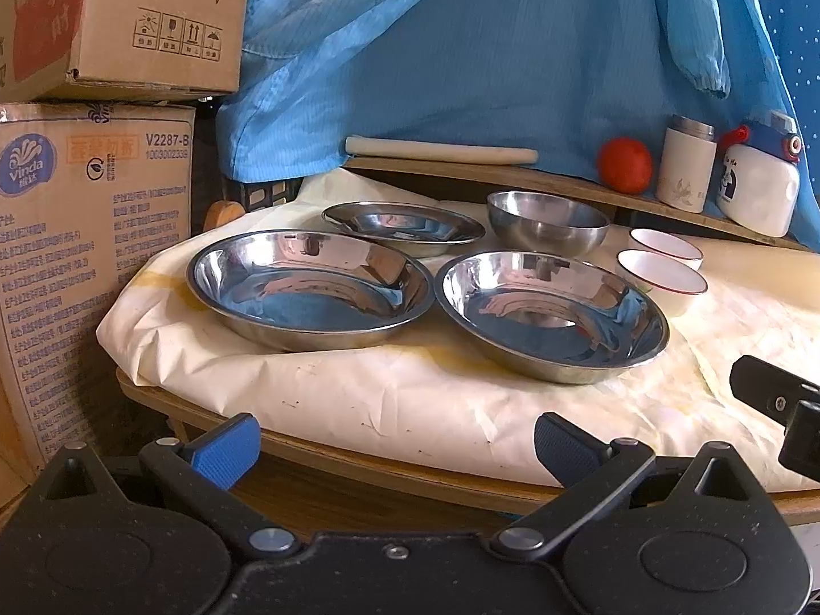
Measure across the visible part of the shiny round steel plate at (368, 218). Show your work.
Real size ≈ 15.4 cm
Edges: (323, 217), (478, 239)
Size in the image = √((478 − 323)² + (239 − 217)²) = 157 px
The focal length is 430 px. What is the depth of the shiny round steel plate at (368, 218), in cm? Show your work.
Depth = focal length × real size / size in the image = 430 × 15.4 / 157 = 42.2 cm
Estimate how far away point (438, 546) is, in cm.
5.9
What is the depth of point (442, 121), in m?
0.50
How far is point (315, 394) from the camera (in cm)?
19.8
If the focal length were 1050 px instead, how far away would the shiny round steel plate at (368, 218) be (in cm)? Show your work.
Depth = focal length × real size / size in the image = 1050 × 15.4 / 157 = 103.0 cm
